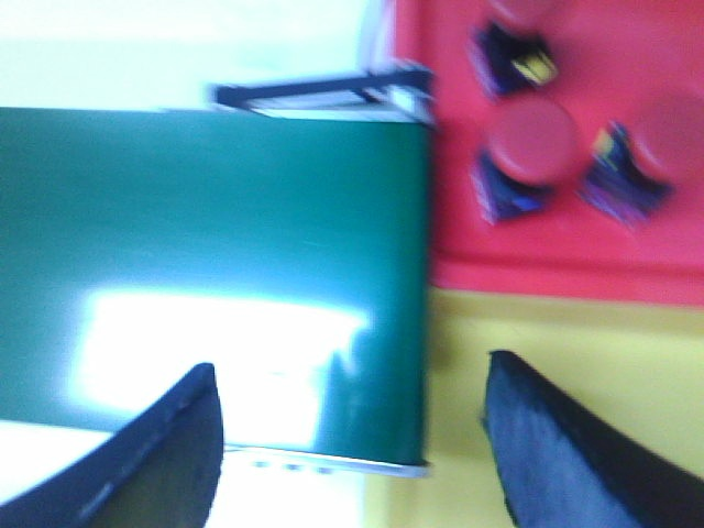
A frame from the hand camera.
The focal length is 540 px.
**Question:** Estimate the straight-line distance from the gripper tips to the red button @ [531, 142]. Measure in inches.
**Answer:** Close to 6.4 inches.

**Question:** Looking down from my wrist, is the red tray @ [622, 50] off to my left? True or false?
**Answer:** false

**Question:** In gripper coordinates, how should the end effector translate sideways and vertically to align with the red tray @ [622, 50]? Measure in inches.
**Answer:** Go 6.1 inches to the right and 2.7 inches up.

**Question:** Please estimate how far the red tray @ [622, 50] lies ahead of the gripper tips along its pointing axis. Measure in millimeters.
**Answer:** Still 241 millimeters.

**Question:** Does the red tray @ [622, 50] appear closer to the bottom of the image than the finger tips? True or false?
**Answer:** False.

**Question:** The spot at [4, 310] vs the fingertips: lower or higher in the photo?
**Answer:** In the photo, the spot at [4, 310] appears higher than the fingertips.

